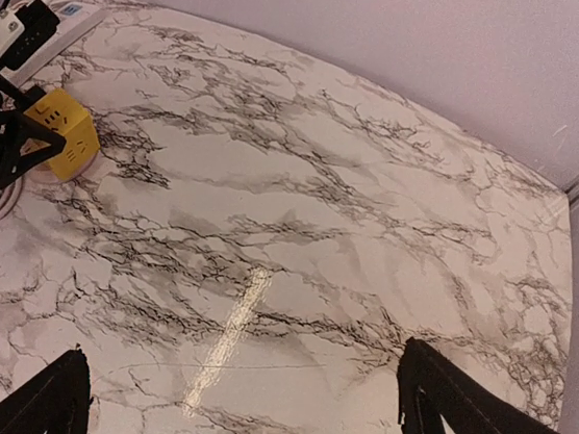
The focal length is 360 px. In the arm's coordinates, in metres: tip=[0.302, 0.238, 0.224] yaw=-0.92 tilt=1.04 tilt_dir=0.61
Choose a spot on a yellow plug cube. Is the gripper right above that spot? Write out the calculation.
Yellow plug cube: at (56, 110)
Where the gripper would land: (221, 394)
Error right in the image ≈ -0.167 m
Error up in the image ≈ 0.233 m
Image right, in the arm's axes = (cos(yaw), sin(yaw)) = (cos(-0.92), sin(-0.92)) = (0.606, -0.796)
Image up, in the arm's axes = (-sin(yaw), cos(yaw)) = (0.796, 0.606)
Move = error right * image right + error up * image up = -0.167 * (0.606, -0.796) + 0.233 * (0.796, 0.606) = (0.084, 0.274) m
New position = tip + move = (0.302, 0.238) + (0.084, 0.274) = (0.386, 0.512) m
Length of the move = sqrt(0.084^2 + 0.274^2) = 0.287 m
Lined up (within 0.02 m)? 0.287 >= 0.02, so no
